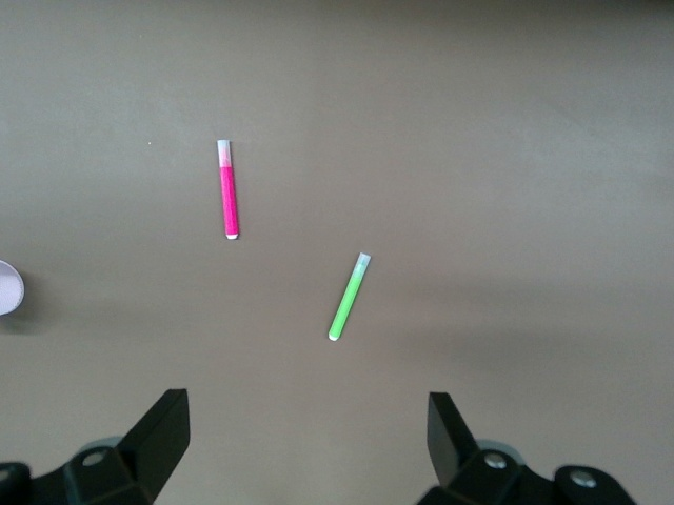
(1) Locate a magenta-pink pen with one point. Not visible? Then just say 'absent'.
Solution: column 228, row 188
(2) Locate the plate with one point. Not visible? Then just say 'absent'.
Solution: absent
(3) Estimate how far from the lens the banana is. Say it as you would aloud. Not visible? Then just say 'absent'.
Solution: absent
